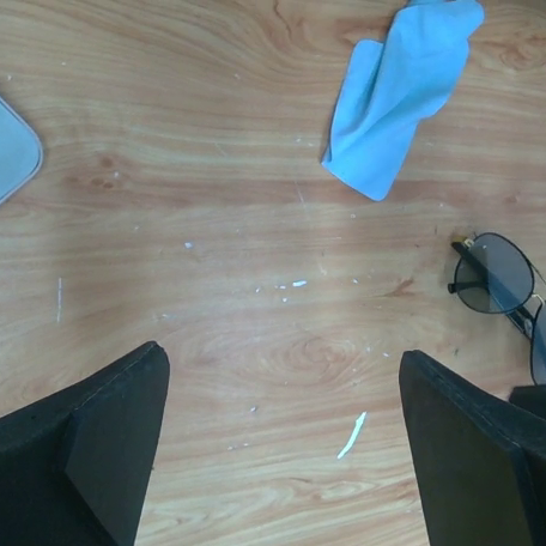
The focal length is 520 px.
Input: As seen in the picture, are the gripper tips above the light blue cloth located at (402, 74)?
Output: No
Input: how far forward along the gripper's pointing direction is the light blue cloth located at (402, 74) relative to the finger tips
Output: About 0.224 m
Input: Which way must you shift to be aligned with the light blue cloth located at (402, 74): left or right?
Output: Right
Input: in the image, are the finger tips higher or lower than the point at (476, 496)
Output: Higher
